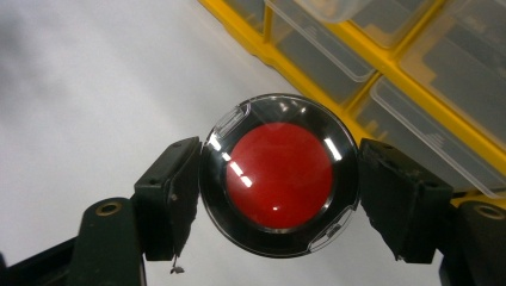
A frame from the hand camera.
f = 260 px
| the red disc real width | 35 mm |
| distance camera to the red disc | 87 mm |
